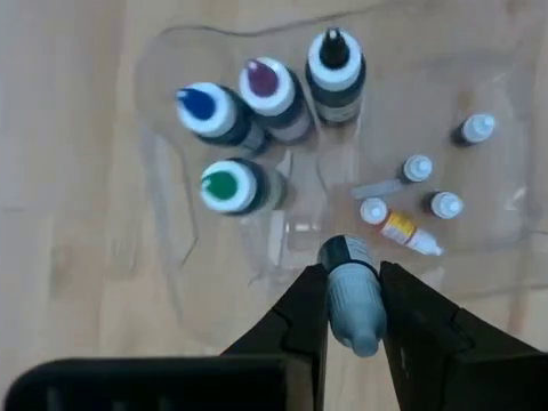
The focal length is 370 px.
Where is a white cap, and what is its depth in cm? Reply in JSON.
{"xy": [446, 204], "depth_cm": 24.1}
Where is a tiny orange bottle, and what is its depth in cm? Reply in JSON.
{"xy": [394, 224], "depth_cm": 26.5}
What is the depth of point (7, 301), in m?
0.313
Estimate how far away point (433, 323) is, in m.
0.068
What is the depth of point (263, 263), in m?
0.295
